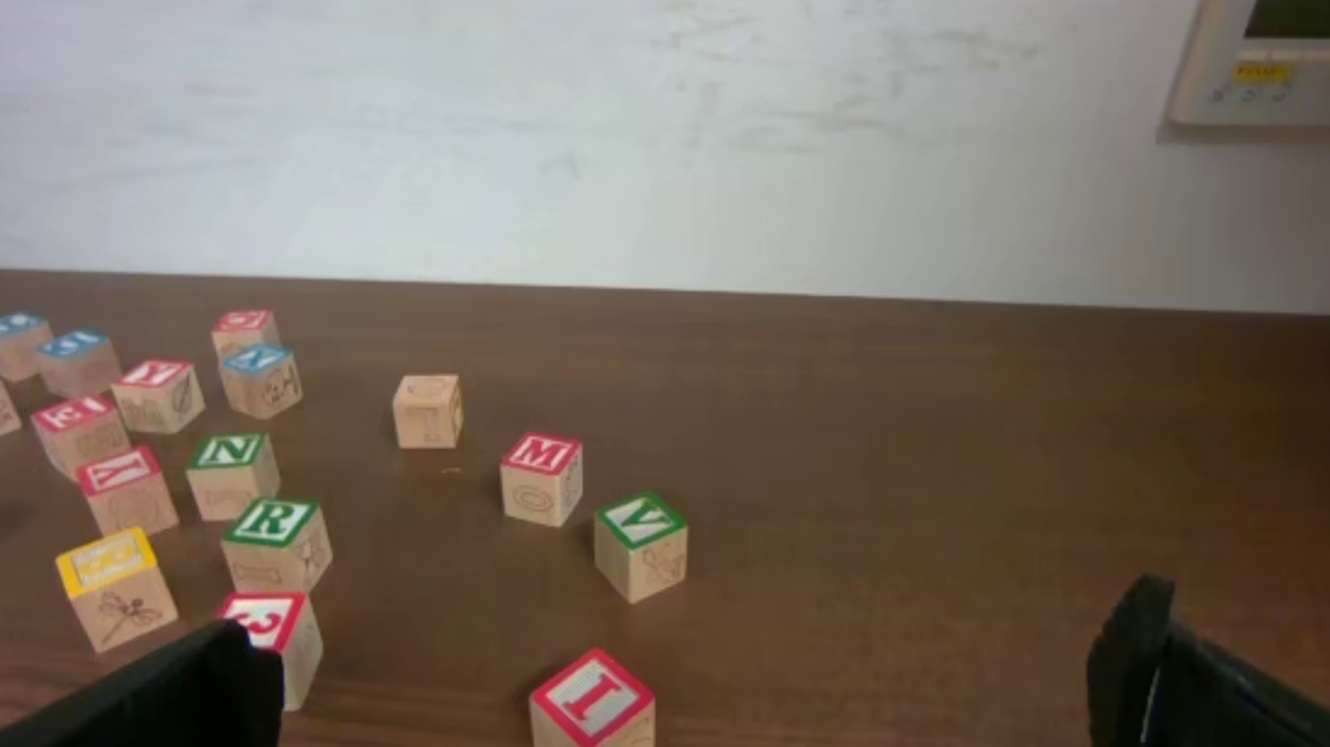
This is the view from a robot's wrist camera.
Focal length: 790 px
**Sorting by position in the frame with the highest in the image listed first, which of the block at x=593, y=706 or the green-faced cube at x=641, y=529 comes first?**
the green-faced cube

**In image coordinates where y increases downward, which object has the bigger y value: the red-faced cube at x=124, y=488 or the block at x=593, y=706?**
the block

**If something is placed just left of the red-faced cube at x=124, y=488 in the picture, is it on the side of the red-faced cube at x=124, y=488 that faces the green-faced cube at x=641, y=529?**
no

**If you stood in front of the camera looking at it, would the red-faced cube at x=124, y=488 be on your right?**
yes

